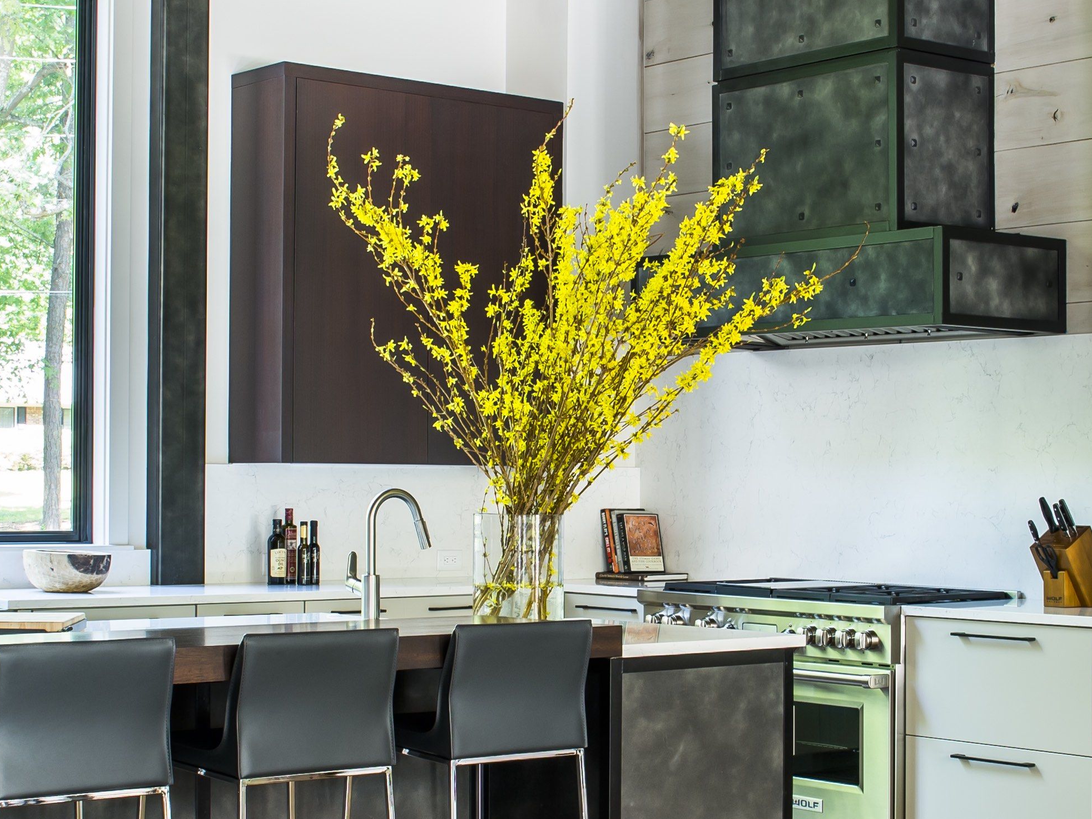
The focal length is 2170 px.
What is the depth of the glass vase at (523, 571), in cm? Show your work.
Endpoints: (515, 512), (515, 621)
True span: about 24.3 cm
Span in the image = 621 - 512 = 109 px
Distance from the camera = focal length * true span / span in the image = 2170 * 24.3 / 109 = 483.8 cm
